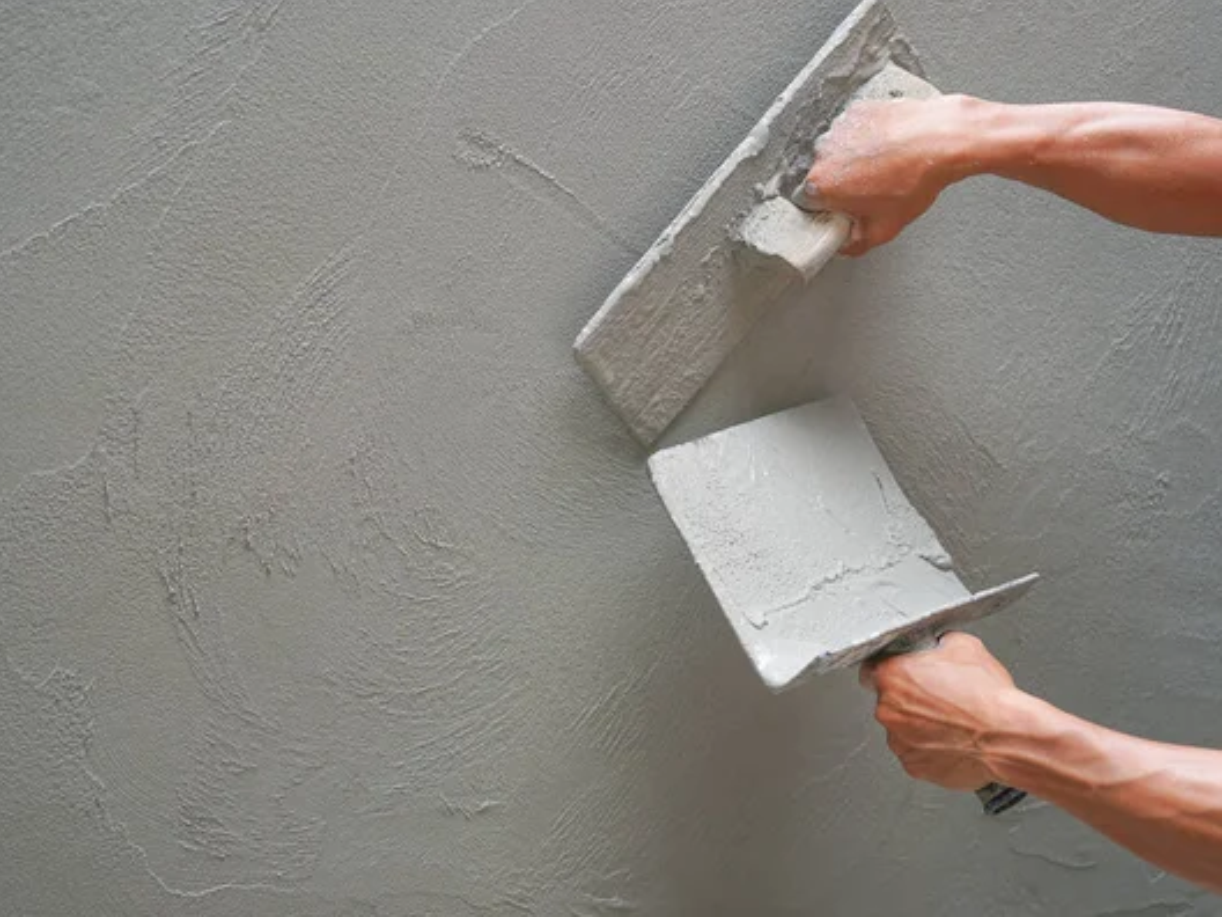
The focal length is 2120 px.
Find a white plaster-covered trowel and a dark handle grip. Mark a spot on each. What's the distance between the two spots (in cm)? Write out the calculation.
White plaster-covered trowel: pixel (815, 547), depth ≈ 135.2 cm
Dark handle grip: pixel (989, 790), depth ≈ 134.8 cm
Gap in the image plane ≈ 18.9 cm
Depth gap = 135.2 - 134.8 = 0.4 cm
Straight-line distance = √(gap in the image plane² + depth gap²) = √(18.9² + 0.4²) = 18.9 cm
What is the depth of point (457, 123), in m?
1.31
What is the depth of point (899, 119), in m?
1.32
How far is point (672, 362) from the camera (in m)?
1.36
